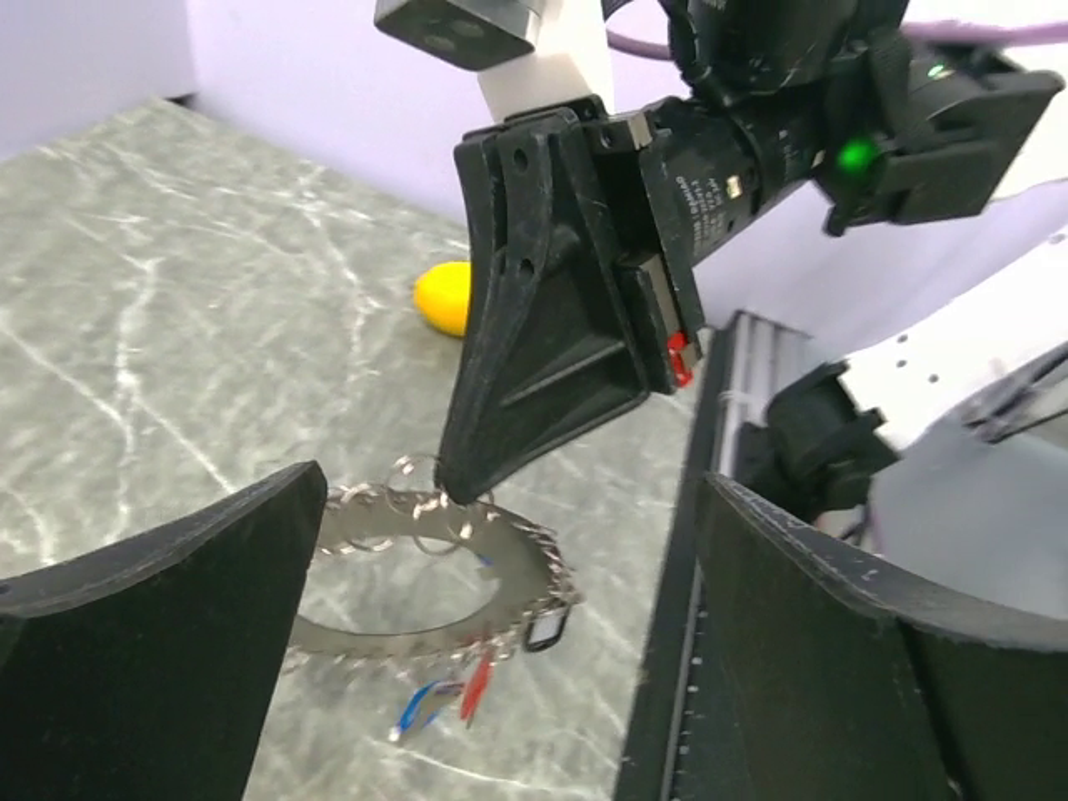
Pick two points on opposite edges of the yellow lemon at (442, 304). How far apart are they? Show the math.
Real size ≈ 6.0 cm
Opposite edges: (442, 264), (442, 329)
Size in the image = 329 - 264 = 65 px
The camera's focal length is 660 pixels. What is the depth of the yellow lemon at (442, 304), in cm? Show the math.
Distance from the camera = focal length * real size / size in the image = 660 * 6.0 / 65 = 60.9 cm
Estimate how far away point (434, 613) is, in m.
0.43
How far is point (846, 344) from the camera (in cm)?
76.0
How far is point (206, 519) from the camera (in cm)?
10.7
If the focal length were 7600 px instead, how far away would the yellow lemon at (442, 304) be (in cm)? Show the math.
Distance from the camera = focal length * real size / size in the image = 7600 * 6.0 / 65 = 701.5 cm
